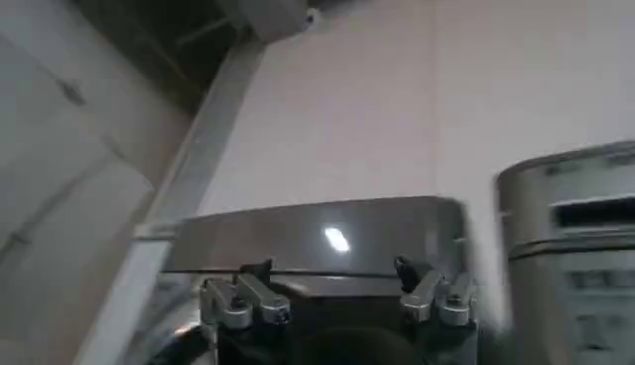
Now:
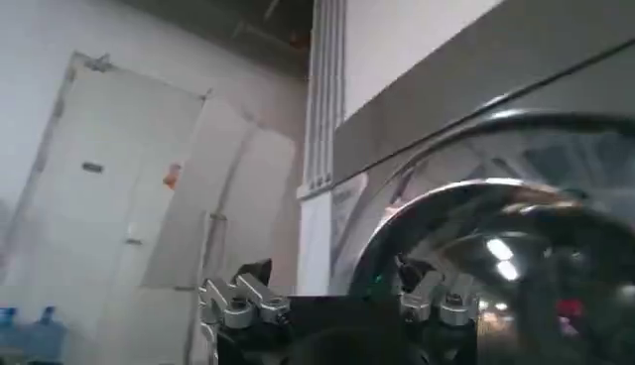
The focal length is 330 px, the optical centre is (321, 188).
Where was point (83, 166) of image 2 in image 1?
out of view
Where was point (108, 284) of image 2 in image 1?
out of view
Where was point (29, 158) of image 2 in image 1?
out of view
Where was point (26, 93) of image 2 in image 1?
out of view
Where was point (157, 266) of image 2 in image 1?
out of view
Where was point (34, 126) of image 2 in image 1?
out of view
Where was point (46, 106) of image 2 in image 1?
out of view
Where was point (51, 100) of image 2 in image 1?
out of view
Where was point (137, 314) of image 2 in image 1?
out of view
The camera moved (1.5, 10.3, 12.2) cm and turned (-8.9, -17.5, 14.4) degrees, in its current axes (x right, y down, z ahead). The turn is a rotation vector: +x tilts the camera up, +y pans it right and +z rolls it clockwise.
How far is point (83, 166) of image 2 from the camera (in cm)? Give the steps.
Same point in image 1: out of view, so can't triangulate
Estimated depth ≈ 338.7 cm
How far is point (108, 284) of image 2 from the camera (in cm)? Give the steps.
Same point in image 1: out of view, so can't triangulate
Estimated depth ≈ 330.3 cm
